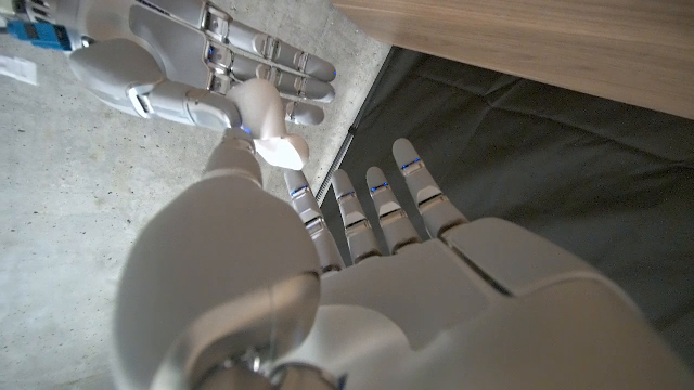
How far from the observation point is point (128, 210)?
644mm

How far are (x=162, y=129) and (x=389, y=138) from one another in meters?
0.604

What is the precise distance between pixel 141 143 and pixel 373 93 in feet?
2.170

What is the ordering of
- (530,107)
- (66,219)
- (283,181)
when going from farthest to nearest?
(283,181) > (66,219) > (530,107)

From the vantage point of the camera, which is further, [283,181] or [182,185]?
[283,181]

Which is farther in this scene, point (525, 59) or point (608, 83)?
point (525, 59)

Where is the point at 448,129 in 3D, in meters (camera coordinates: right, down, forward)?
(0.259, -0.161, 0.586)

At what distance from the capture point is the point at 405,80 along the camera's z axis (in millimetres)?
709

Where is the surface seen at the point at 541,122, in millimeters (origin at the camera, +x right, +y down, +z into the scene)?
(371, -134, 448)

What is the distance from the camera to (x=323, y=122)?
2.743 ft

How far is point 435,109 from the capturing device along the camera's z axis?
618 millimetres

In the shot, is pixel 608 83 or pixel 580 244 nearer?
pixel 608 83

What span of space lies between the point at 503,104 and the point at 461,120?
8.6 centimetres

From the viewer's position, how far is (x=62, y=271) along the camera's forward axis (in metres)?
0.626

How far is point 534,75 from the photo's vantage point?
0.436 meters

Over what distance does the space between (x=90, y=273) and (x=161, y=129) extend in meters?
0.432

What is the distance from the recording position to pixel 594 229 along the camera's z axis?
0.388 m

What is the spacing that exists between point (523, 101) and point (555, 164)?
130mm

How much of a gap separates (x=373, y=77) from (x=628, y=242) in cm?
70.1

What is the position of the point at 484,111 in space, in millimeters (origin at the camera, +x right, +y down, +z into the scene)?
(312, -182, 527)

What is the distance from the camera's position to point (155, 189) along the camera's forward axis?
25.70 inches

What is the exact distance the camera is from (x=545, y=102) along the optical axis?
1.463 feet

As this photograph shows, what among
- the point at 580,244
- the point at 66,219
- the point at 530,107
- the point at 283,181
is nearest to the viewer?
the point at 580,244
